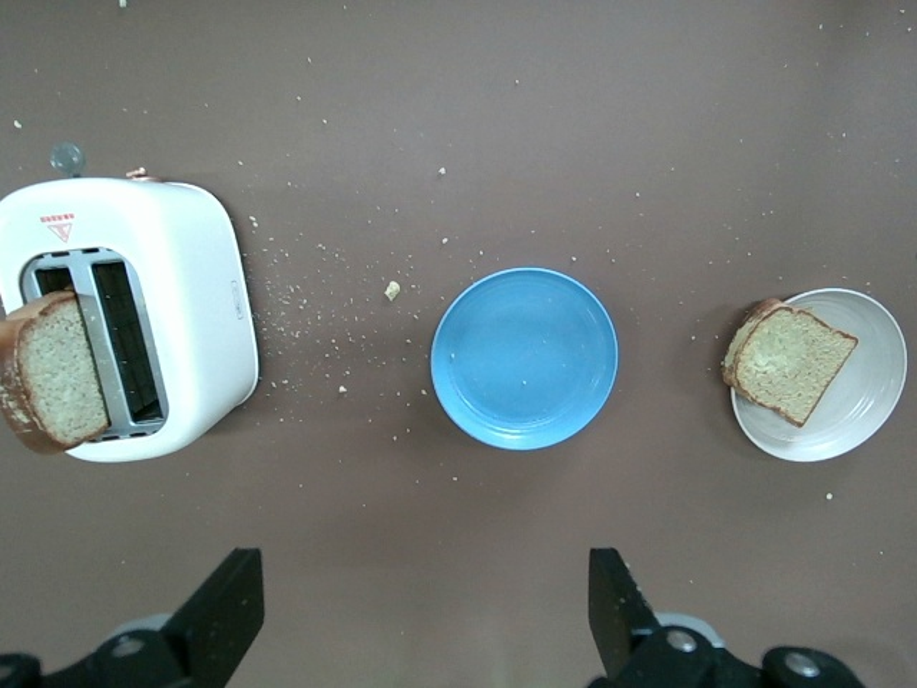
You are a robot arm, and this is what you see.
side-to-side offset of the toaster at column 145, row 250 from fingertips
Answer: Left 227 millimeters.
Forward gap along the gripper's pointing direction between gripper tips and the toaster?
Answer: Around 256 millimeters.
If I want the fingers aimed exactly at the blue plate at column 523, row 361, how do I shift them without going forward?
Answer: Right 75 millimeters; up 12 millimeters.
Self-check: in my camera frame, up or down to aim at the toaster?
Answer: Up.
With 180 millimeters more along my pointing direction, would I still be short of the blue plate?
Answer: Yes.
